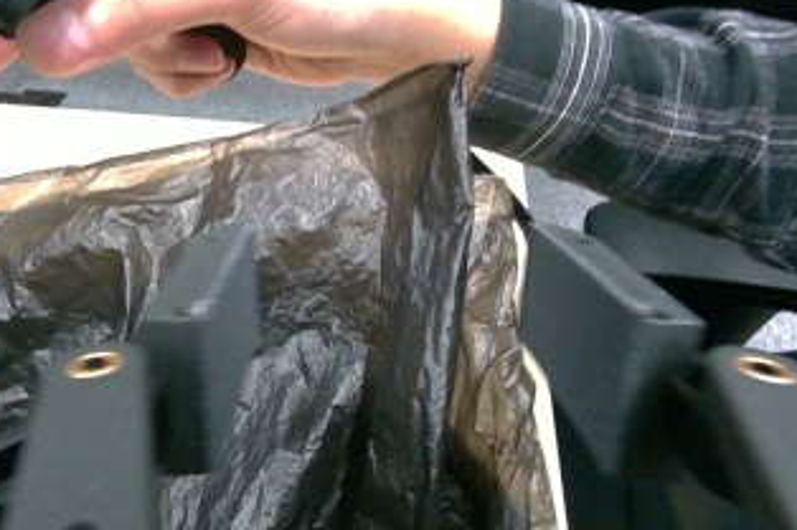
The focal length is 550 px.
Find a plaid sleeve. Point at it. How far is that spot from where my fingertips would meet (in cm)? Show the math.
Where the fingertips would meet: pixel (389, 262), depth: about 11.4 cm
Plaid sleeve: pixel (699, 110), depth: about 24.4 cm
Ahead = object depth - fingertip depth = 24.4 - 11.4 = 13.0 cm
Right of the fingertips: about 15.0 cm
Down from the fingertips: about -5.9 cm
Straight-line distance = sqrt(ahead^2 + right^2 + down^2) = sqrt(13.0^2 + 15.0^2 + (-5.9)^2) = 20.7 cm
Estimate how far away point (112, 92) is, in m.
1.412
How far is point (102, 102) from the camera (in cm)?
138.3
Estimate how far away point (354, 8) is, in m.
0.192
